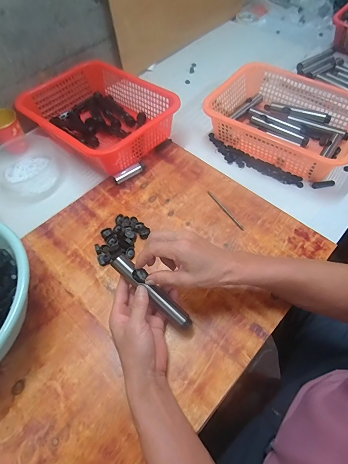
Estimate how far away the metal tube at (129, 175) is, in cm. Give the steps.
Edges: (115, 180), (144, 165)
Actual span ≈ 7.2 cm
Span in the image = √((144 - 115)² + (180 - 165)²) = 33 px
Focal length ≈ 280 px
Depth = focal length × actual span / span in the image = 280 × 7.2 / 33 = 61.1 cm
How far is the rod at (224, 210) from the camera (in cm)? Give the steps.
Edges: (207, 191), (244, 230)
Actual span ≈ 10.7 cm
Span in the image = √((244 - 207)² + (230 - 191)²) = 54 px
Depth = focal length × actual span / span in the image = 280 × 10.7 / 54 = 55.5 cm
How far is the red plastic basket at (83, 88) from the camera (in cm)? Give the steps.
Edges: (15, 107), (180, 101)
Actual span ≈ 39.3 cm
Span in the image = √((180 - 15)² + (107 - 101)²) = 165 px
Depth = focal length × actual span / span in the image = 280 × 39.3 / 165 = 66.7 cm
